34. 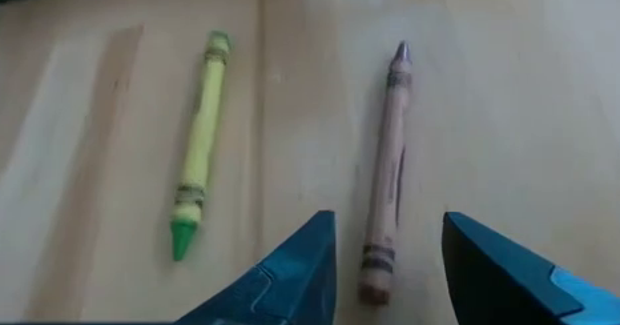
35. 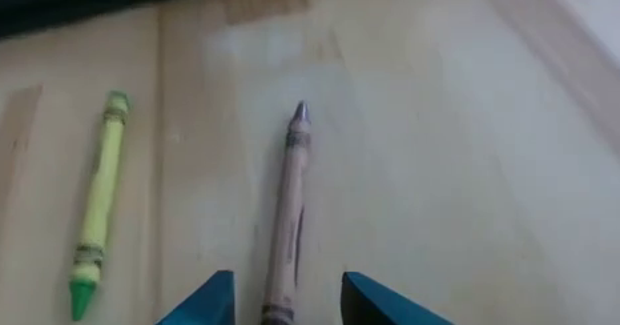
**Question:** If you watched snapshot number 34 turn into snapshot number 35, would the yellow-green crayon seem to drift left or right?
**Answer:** left

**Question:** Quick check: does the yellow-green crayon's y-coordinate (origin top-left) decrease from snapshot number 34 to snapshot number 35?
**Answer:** no

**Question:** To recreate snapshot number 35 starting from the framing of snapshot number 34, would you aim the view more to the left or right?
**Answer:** right

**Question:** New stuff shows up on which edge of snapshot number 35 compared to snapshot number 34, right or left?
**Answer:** right

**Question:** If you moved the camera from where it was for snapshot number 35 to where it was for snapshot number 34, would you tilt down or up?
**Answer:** down

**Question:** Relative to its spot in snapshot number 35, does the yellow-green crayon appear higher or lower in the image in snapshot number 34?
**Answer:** higher

